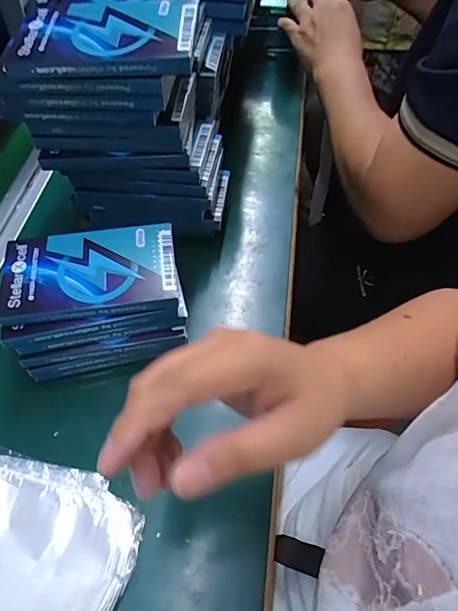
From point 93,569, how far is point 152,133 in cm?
32.9

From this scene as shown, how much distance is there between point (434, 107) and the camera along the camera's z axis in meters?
0.388

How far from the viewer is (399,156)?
427mm

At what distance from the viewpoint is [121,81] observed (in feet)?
1.041

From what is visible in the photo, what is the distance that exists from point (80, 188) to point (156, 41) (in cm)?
14.6

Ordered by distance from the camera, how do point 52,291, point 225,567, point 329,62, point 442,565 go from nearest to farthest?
point 442,565
point 225,567
point 52,291
point 329,62

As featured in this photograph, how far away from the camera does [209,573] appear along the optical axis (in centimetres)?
25.9

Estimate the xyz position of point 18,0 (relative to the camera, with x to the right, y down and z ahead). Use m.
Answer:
(-0.220, -0.312, 0.459)

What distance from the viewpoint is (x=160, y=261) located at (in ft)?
1.061

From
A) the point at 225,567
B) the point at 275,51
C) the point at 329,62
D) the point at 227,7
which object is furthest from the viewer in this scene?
the point at 275,51

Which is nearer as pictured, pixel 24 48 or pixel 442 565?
pixel 442 565

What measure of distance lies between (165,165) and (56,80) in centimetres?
10.1

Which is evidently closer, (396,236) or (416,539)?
(416,539)

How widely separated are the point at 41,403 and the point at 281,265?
26.1 centimetres

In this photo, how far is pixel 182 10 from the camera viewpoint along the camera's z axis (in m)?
0.332

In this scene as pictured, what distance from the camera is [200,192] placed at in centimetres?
39.1

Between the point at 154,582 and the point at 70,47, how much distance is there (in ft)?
1.227

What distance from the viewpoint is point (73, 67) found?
0.307 meters

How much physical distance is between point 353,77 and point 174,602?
0.565 m

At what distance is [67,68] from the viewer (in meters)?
0.308

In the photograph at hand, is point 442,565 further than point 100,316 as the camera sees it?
No

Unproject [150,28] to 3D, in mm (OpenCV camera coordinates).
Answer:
(-58, -195, 321)

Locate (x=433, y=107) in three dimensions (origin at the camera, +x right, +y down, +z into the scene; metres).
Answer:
(0.170, -0.162, 0.388)
